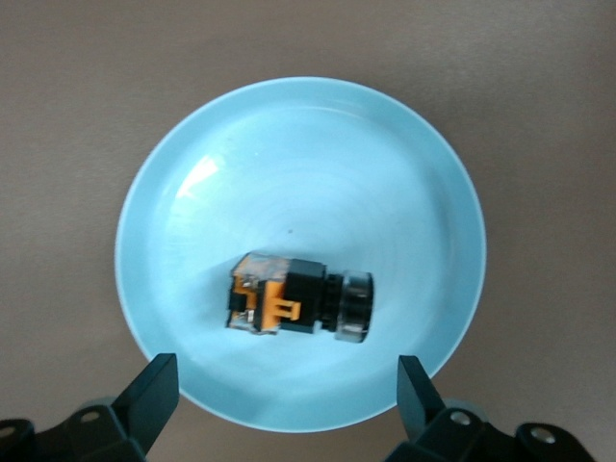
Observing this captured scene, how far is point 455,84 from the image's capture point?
0.20m

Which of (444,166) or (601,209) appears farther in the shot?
(601,209)

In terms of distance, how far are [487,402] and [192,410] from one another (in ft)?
0.61

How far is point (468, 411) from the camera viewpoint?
10.7 cm

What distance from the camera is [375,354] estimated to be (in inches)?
8.54

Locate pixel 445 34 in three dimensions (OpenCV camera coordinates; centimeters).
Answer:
(6.8, -10.2, 18.9)

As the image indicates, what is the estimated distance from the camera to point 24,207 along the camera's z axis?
0.19m

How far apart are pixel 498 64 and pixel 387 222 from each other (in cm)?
10.1

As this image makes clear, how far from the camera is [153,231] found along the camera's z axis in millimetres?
184

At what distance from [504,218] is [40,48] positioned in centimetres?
25.3

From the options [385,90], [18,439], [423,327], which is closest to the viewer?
[18,439]

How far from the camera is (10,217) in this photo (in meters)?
0.19

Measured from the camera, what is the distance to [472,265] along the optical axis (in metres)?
0.20

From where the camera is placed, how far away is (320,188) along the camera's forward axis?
0.19 m

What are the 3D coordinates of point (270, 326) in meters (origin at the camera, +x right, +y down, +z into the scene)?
(-0.019, 0.043, 0.173)

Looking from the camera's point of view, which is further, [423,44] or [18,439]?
[423,44]

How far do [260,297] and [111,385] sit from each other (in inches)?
4.53

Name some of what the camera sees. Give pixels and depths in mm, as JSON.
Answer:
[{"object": "orange switch", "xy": [299, 299], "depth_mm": 172}, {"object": "blue plate", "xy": [193, 164], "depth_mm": 180}]
